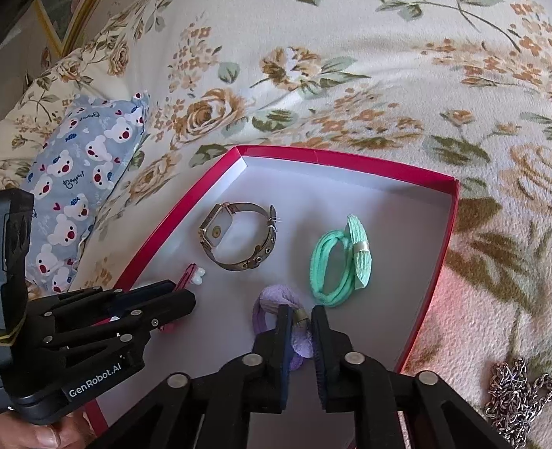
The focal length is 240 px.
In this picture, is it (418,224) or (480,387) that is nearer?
(480,387)

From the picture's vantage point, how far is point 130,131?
501 millimetres

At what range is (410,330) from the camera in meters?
0.101

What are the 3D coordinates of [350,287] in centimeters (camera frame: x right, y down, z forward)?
(4.0, 3.4, 12.5)

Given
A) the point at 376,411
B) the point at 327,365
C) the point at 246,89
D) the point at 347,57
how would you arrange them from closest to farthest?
the point at 376,411 < the point at 327,365 < the point at 347,57 < the point at 246,89

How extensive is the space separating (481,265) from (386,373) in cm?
10.0

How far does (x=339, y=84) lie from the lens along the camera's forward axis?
0.994 ft

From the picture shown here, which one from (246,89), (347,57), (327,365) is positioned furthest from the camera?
(246,89)

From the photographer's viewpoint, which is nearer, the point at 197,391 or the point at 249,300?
the point at 197,391

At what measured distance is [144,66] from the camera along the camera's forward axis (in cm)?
43.2

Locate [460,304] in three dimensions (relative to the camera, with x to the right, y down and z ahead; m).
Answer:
(0.100, 0.041, 0.099)

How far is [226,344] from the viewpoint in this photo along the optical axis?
0.136 metres

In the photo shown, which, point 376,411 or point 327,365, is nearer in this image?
point 376,411

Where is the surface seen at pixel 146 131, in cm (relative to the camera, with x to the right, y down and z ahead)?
(-31.6, -23.2, 50.6)

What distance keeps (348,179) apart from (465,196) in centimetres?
9.1

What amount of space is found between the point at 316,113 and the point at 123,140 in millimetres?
471

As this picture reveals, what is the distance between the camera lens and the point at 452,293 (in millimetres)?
106

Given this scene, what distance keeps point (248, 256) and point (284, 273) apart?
0.033 metres

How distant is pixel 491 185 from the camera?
12.7 cm

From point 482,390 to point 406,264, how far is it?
8.5 centimetres

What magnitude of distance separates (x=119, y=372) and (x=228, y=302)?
3.40 inches

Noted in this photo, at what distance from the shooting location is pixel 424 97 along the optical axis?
0.216 metres

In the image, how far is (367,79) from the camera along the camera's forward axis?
0.282 m
